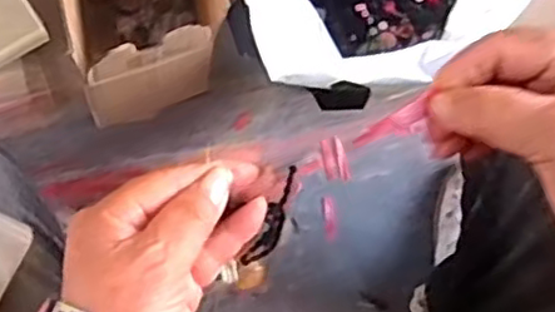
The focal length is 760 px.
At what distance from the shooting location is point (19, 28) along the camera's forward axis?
0.69 m

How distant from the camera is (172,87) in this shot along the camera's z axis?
2.075ft

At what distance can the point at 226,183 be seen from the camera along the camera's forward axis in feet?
1.10

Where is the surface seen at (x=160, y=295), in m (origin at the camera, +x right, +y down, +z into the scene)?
(-0.046, 0.055, 0.296)

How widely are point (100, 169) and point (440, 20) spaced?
1.273 ft

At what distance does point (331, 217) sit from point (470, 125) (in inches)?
22.42

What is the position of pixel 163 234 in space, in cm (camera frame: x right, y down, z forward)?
(-4.7, 3.2, 30.6)

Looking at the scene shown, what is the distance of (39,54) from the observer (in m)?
0.70

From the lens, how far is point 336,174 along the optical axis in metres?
0.89

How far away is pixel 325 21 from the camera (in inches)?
27.49

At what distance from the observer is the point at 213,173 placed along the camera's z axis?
1.097ft

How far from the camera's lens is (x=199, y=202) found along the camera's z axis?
324mm

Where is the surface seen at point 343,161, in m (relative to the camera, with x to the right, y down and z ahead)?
(0.073, 0.007, 0.885)

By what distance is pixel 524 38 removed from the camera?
33.4 cm
